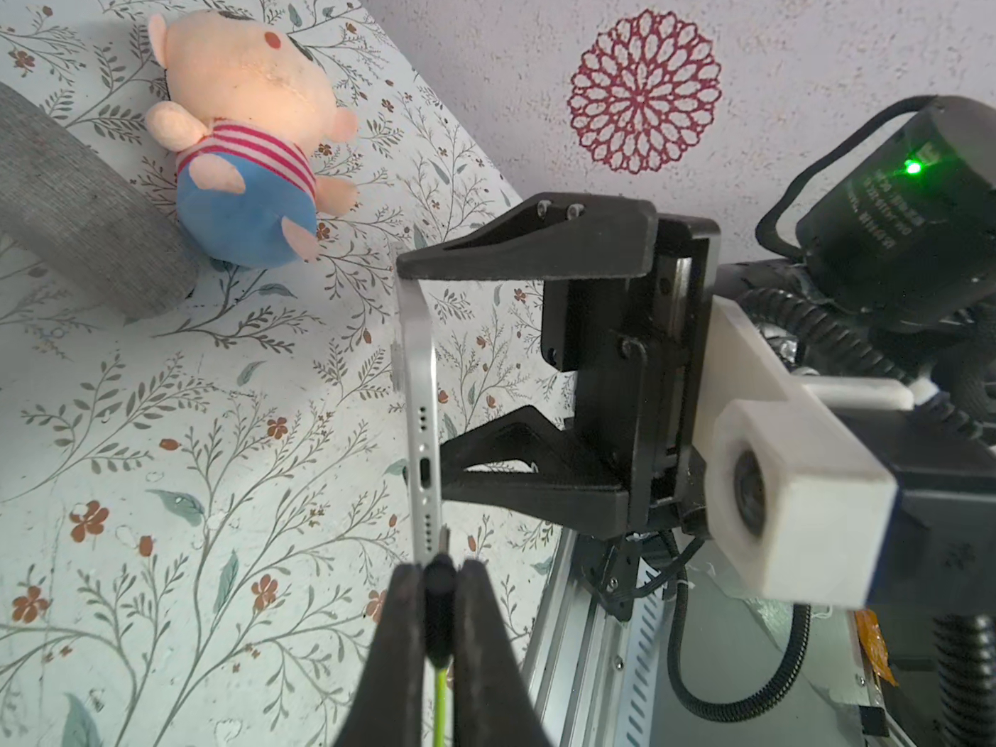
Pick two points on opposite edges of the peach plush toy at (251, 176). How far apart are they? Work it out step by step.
Real size ≈ 15.9 cm
Endpoints: (251, 20), (251, 265)
Apparent size = 265 − 20 = 245 px
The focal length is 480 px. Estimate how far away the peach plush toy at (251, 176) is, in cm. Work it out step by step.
Distance from the camera = focal length × real size ÷ apparent size = 480 × 15.9 ÷ 245 = 31.2 cm
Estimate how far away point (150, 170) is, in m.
0.323
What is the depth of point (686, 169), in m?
0.603
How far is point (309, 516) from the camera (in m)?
0.287
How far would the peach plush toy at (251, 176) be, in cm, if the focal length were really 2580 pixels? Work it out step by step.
Distance from the camera = focal length × real size ÷ apparent size = 2580 × 15.9 ÷ 245 = 167.4 cm
